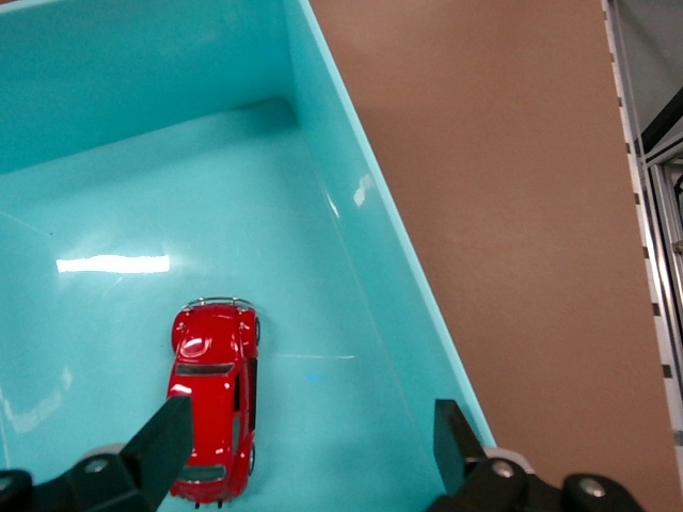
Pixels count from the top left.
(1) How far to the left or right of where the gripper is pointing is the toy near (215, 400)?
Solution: Left: 0.05 m.
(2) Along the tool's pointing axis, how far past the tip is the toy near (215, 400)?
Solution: 0.04 m.
